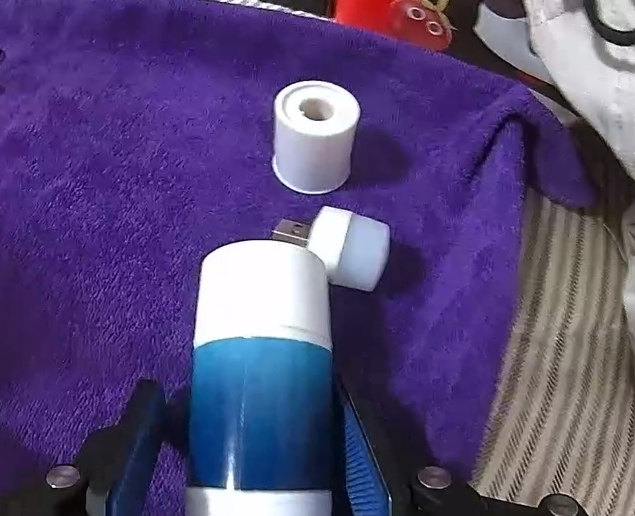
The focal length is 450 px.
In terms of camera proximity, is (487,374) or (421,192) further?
(421,192)

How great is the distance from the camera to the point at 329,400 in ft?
0.333

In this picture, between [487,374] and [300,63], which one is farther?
[300,63]

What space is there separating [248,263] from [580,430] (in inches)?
5.16

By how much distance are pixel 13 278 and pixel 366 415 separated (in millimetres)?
131

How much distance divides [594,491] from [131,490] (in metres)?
0.152

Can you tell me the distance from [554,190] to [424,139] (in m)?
0.064

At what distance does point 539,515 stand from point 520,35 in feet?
0.612

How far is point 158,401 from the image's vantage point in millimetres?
99

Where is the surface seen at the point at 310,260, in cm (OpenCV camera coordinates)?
(-0.2, 0.1, 11.3)

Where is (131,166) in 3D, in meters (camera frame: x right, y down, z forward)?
(-0.073, -0.037, 0.164)

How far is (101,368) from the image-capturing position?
0.407ft

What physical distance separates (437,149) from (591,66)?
7.5 cm

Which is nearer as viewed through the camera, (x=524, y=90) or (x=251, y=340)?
(x=251, y=340)

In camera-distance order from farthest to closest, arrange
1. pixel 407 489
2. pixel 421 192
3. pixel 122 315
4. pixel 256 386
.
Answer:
pixel 421 192 → pixel 122 315 → pixel 256 386 → pixel 407 489

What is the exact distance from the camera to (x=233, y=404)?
3.63 inches

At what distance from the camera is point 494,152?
14.8 cm

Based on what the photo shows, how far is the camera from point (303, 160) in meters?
0.149

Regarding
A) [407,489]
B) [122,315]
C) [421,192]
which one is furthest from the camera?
[421,192]

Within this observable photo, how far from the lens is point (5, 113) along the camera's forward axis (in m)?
0.176

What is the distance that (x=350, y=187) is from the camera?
6.50 inches

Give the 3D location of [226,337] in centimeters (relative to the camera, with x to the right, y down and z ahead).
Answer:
(-2.1, 1.8, 10.0)

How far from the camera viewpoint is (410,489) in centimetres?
7.4
